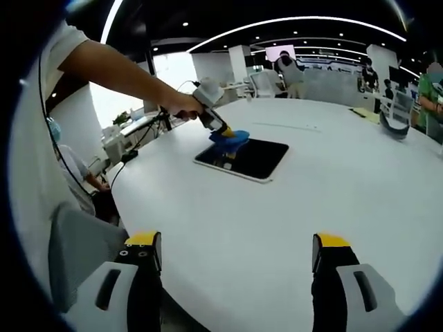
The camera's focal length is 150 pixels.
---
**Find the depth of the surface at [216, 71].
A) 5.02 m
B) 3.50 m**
A) 5.02 m

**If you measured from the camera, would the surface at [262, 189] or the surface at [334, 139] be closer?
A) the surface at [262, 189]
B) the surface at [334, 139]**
A) the surface at [262, 189]

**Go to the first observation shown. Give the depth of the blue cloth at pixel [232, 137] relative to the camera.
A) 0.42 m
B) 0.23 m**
A) 0.42 m

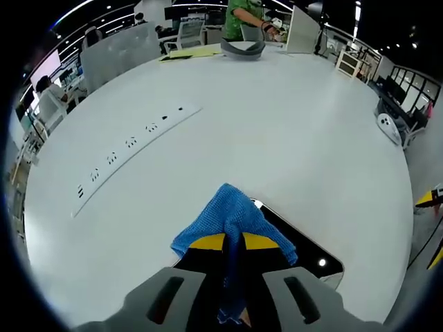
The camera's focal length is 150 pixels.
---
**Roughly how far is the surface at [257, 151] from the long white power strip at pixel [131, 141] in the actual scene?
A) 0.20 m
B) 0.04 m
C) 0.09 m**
A) 0.20 m

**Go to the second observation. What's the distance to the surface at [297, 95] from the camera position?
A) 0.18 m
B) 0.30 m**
B) 0.30 m

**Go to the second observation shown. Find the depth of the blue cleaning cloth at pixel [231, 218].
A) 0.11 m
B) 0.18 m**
A) 0.11 m

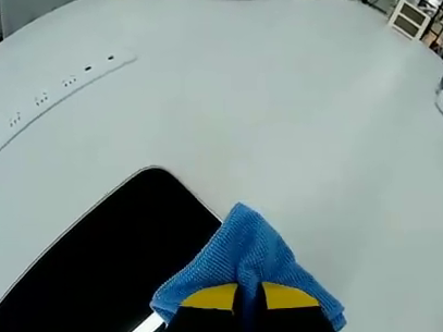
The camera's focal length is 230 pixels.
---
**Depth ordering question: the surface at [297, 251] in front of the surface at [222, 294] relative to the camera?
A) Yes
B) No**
B) No

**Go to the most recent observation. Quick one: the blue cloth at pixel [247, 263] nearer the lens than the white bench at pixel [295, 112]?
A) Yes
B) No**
A) Yes

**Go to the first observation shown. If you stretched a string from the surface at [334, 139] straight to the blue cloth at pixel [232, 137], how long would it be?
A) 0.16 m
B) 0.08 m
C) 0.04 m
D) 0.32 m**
D) 0.32 m

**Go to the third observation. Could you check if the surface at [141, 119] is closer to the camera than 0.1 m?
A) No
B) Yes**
A) No

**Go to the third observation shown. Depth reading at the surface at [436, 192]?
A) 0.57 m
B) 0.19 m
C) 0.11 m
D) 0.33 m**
B) 0.19 m

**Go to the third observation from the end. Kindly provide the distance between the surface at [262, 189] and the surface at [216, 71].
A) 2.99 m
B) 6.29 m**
B) 6.29 m

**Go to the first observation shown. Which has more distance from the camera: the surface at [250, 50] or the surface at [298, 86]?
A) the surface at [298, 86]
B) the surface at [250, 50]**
B) the surface at [250, 50]

